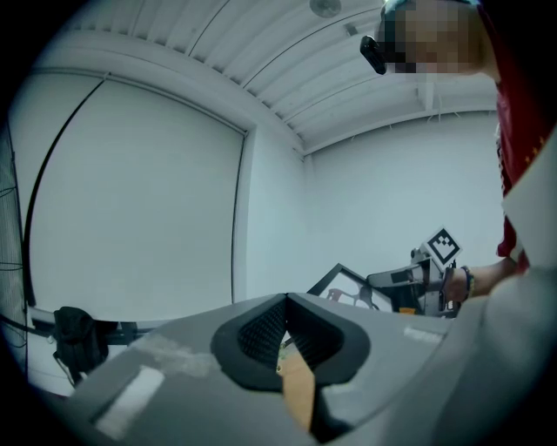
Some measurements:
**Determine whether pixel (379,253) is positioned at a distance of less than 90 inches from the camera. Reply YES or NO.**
YES

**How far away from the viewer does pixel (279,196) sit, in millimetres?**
It's 1376 millimetres away.

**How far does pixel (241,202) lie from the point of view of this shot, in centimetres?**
114 centimetres from the camera.

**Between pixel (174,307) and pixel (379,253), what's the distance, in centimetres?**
Somewhere around 189 centimetres.

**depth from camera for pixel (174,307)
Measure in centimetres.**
Looks like 69 centimetres.

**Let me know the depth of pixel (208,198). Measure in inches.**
39 inches, roughly.

